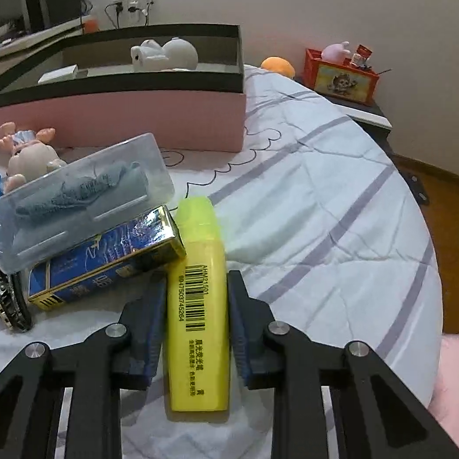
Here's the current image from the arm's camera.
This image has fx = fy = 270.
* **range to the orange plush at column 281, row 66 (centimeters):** 92
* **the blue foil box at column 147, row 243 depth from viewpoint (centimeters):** 11
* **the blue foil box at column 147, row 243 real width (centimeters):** 2
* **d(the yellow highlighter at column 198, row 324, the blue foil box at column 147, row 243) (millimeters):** 37
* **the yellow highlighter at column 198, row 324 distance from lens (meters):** 0.10
